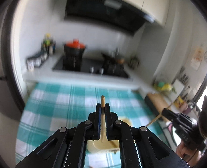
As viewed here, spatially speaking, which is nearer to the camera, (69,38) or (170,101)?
(170,101)

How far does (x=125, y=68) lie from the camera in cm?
104.9

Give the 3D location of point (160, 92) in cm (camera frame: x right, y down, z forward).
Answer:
(65.2, 9.3, 76.8)

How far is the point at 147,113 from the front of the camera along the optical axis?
1.778 ft

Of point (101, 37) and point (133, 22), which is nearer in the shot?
point (133, 22)

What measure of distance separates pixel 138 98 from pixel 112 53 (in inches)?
19.22

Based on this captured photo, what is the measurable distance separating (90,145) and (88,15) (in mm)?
1020

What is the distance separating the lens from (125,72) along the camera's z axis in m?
0.922

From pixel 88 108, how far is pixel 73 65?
425 millimetres

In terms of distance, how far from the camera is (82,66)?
0.727 m

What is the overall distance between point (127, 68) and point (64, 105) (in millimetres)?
917

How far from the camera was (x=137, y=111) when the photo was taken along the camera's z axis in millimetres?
533

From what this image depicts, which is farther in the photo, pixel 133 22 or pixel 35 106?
pixel 133 22

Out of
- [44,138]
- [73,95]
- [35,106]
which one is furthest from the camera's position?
[73,95]

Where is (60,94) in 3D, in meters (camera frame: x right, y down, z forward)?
(-0.266, 0.062, 0.464)

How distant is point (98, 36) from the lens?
2.954 ft

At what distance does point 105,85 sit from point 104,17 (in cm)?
72.0

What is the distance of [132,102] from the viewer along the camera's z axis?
597mm

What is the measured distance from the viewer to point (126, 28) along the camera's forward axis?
2.611ft

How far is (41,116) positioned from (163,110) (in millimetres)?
489

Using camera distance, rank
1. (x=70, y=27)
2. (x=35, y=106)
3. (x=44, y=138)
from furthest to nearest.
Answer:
1. (x=70, y=27)
2. (x=35, y=106)
3. (x=44, y=138)

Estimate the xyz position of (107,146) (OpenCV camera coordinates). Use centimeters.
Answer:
(1.7, 26.1, 27.2)

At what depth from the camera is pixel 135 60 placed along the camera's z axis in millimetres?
1064
